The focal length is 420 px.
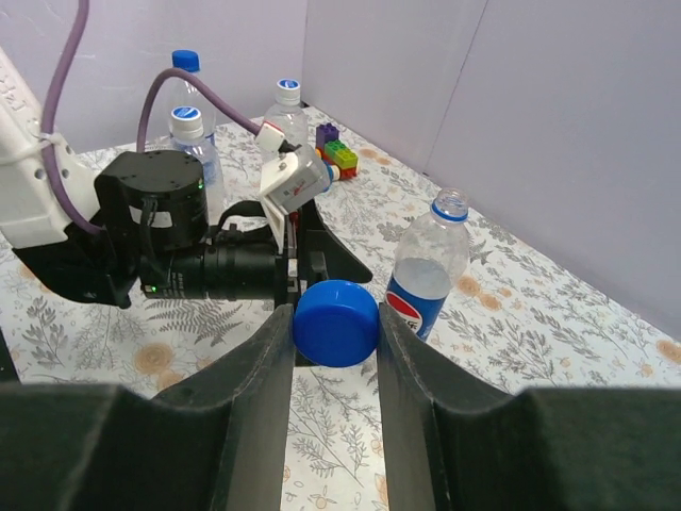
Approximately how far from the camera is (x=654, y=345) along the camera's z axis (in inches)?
22.77

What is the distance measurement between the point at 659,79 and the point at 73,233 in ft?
2.190

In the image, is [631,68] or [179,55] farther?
[631,68]

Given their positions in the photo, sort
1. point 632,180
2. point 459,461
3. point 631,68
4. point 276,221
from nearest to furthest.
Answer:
point 459,461, point 276,221, point 631,68, point 632,180

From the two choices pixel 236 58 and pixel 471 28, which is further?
pixel 236 58

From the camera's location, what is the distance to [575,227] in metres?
0.664

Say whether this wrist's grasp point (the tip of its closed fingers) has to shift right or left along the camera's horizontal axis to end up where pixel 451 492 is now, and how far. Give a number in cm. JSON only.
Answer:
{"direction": "right", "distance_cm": 1.8}

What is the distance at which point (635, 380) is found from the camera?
20.78 inches

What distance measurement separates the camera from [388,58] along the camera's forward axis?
0.807m

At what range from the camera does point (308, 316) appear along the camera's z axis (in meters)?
0.135

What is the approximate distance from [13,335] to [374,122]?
725 mm

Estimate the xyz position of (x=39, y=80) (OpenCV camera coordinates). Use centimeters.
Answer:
(-48.4, -28.9, 66.4)

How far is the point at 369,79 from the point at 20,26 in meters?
0.584

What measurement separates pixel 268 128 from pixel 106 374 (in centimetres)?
31.1

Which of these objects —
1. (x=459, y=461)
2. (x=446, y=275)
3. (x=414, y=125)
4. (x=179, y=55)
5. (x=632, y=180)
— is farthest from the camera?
(x=414, y=125)

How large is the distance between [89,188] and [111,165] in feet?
0.148

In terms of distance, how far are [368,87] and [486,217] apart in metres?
0.369

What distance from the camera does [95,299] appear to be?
0.332 meters

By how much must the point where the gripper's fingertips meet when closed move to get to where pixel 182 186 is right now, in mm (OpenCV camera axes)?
(-104, -68, 129)

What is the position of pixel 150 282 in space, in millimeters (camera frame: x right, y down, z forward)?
(-149, 18, 325)

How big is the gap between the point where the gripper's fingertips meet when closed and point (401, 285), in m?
0.244

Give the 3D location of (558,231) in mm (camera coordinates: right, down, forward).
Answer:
(359, -47, 687)

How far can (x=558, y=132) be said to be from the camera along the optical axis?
0.631 m

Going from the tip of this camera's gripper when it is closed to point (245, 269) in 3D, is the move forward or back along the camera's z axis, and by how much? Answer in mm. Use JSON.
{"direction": "forward", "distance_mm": 182}

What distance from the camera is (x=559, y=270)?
67.3cm

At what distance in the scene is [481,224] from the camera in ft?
2.428
